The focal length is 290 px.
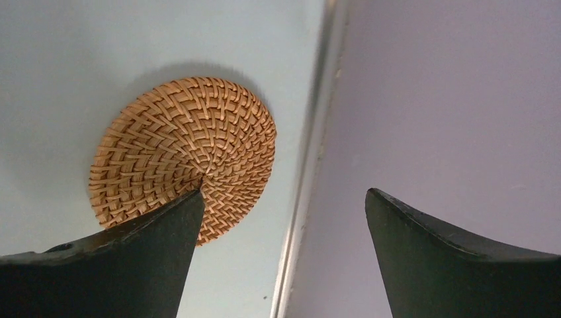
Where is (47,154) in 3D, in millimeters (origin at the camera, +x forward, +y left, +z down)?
(105, 88, -2)

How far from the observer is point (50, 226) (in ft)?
0.383

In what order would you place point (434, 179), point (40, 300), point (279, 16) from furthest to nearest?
point (434, 179), point (279, 16), point (40, 300)

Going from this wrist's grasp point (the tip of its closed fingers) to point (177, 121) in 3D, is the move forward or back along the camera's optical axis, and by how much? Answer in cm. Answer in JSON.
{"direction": "back", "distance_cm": 2.2}

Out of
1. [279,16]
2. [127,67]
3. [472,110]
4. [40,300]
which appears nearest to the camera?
[40,300]

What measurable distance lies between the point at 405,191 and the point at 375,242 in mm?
107

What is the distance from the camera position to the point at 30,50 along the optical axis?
0.295ft

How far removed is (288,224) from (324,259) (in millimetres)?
109

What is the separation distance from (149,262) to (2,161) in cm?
6.3

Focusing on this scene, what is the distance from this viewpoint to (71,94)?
0.101 meters

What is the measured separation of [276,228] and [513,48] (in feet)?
0.611

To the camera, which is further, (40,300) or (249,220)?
(249,220)

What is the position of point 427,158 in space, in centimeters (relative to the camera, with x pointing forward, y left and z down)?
(20.4, -10.4, -0.2)

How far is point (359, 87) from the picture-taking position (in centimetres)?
23.2

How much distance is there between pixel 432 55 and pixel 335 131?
0.327 feet

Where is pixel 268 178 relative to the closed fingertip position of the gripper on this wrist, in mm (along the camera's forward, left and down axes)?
(40, 9, -5)

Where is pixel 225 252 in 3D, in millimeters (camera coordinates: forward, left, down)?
(195, 40, 63)

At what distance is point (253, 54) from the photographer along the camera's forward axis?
0.142 meters

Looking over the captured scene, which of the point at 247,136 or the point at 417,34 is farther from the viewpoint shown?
the point at 417,34

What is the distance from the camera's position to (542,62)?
0.481 ft

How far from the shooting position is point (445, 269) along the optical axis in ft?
0.243

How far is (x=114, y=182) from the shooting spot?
0.123 meters

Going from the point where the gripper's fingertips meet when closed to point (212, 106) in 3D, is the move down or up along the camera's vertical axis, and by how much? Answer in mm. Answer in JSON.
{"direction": "up", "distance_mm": 43}

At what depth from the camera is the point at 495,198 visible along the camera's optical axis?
0.177m

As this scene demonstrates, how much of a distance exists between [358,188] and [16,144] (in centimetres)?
22.9

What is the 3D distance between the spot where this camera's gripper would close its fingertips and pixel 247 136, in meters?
0.037

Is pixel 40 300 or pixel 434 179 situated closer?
pixel 40 300
